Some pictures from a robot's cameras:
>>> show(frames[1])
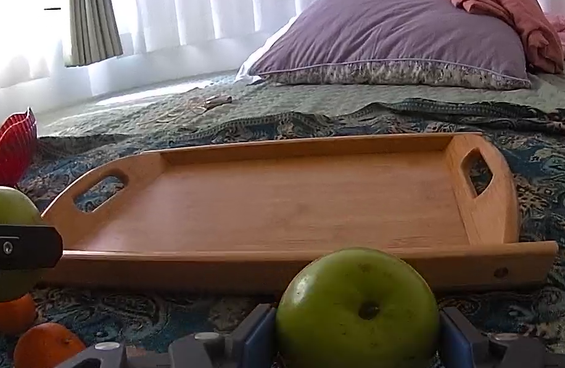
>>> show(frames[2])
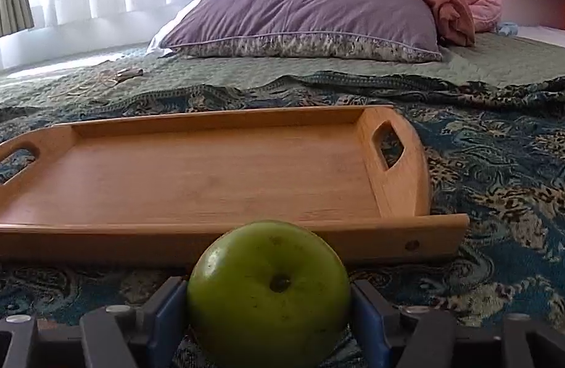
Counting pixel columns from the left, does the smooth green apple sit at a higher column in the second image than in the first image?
no
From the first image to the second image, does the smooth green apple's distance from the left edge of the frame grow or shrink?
shrink
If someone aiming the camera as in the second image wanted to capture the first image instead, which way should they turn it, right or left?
left
